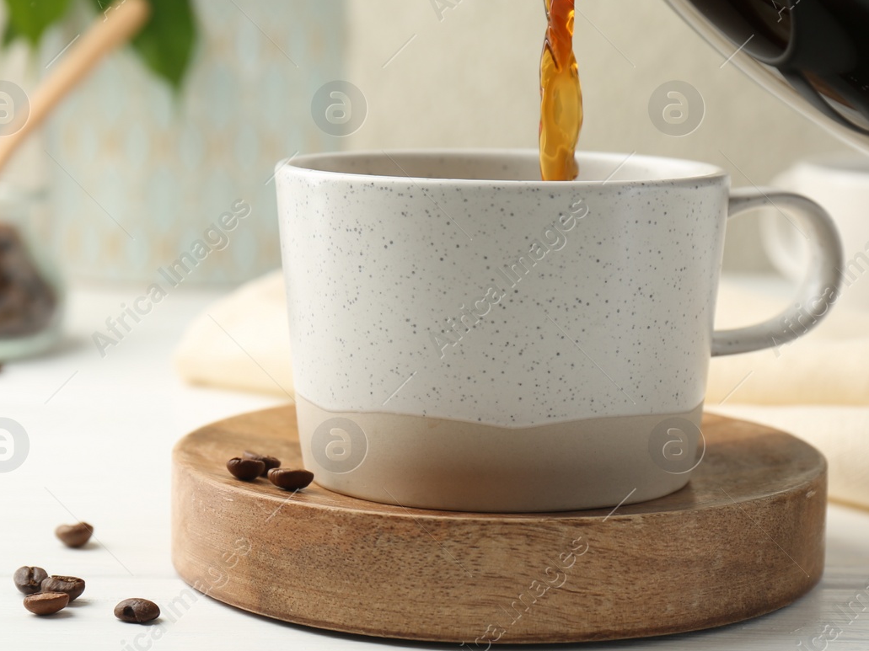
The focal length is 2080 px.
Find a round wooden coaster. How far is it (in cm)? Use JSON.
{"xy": [501, 552], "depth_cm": 42.1}
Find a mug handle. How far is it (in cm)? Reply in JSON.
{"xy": [808, 288], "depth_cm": 49.3}
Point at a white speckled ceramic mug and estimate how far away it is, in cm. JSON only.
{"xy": [515, 324], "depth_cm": 43.3}
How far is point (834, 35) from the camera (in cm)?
45.3
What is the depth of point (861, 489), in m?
0.521
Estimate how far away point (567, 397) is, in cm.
43.7
